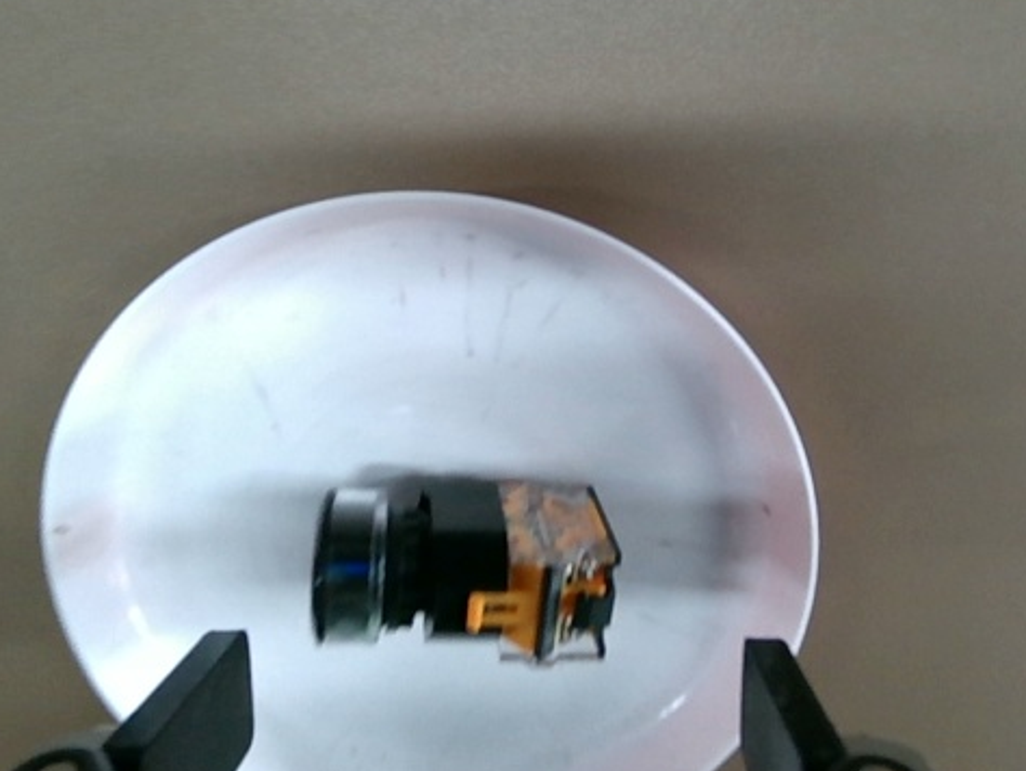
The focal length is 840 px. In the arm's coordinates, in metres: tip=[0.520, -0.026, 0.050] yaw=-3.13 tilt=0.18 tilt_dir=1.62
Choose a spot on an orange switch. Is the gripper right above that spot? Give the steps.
Orange switch: at (464, 566)
Spot straight below the gripper: (508, 595)
Offset right in the picture ≈ -0.010 m
Offset up in the picture ≈ 0.006 m
Picture right, in the arm's axes = (cos(yaw), sin(yaw)) = (cos(-3.13), sin(-3.13)) = (-1.000, -0.012)
Picture up, in the arm's axes = (-sin(yaw), cos(yaw)) = (0.012, -1.000)
Move = offset right × picture right + offset up × picture up = -0.010 × (-1.000, -0.012) + 0.006 × (0.012, -1.000) = (0.010, -0.006) m
New position = tip + move = (0.520, -0.026) + (0.010, -0.006) = (0.530, -0.032) m
Length of the move = √(0.010² + (-0.006)²) = 0.012 m
Lined up (within 0.02 m)? 0.012 < 0.02, so yes
